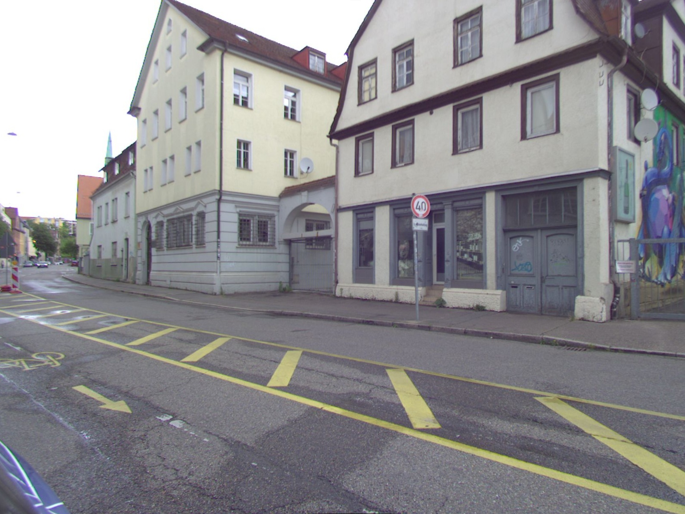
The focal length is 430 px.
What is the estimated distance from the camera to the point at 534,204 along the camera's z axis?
38.6 ft

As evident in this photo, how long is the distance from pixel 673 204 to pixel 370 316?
36.5ft

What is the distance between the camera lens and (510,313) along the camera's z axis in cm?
1186

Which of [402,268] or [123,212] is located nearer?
[402,268]

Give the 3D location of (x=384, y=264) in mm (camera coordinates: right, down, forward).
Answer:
(1560, 262, 15657)

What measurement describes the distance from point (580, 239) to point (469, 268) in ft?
11.3

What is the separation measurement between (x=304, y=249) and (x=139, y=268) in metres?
12.2

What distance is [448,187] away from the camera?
1357cm

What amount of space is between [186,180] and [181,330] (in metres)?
13.8

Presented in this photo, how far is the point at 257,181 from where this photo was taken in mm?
20370

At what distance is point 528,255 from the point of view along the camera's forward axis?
11877 mm

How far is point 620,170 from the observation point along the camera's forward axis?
35.5 feet

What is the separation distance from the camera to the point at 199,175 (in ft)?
66.6

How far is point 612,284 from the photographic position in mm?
10298

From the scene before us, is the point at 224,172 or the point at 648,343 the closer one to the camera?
the point at 648,343

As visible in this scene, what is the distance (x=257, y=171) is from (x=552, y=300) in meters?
14.2

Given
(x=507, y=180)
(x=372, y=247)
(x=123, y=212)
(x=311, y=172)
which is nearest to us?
(x=507, y=180)

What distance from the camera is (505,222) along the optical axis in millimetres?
12351

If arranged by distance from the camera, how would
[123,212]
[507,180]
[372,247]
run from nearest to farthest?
1. [507,180]
2. [372,247]
3. [123,212]

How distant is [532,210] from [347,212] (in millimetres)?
6944

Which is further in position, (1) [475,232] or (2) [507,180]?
(1) [475,232]

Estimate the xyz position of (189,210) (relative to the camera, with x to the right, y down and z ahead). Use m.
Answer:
(-7.53, -2.24, 21.28)

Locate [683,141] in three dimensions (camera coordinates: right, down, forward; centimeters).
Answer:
(1249, -413, 1519)
